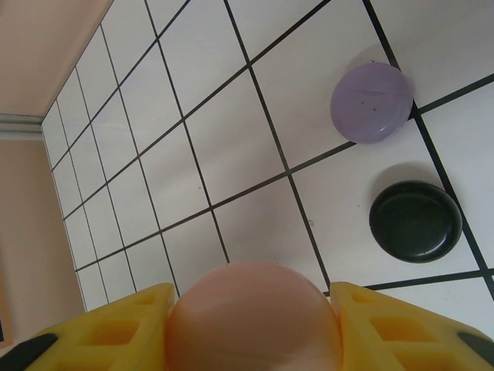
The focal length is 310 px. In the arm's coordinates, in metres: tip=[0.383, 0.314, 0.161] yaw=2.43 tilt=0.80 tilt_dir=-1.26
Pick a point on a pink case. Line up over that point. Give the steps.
Pink case: pixel (254, 316)
Going straight down, the gripper lands at: (253, 301)
Gap right in the picture ≈ 0.011 m
Gap up in the picture ≈ 0.004 m
Picture right, in the arm's axes = (cos(yaw), sin(yaw)) = (cos(2.43), sin(2.43)) = (-0.757, 0.653)
Picture up, in the arm's axes = (-sin(yaw), cos(yaw)) = (-0.653, -0.757)
Move = gap right × picture right + gap up × picture up = 0.011 × (-0.757, 0.653) + 0.004 × (-0.653, -0.757) = (-0.011, 0.004) m
New position = tip + move = (0.383, 0.314) + (-0.011, 0.004) = (0.372, 0.318) m
Distance to move = √((-0.011)² + 0.004²) = 0.012 m
Lined up already (within 0.02 m)? 0.012 < 0.02, so yes
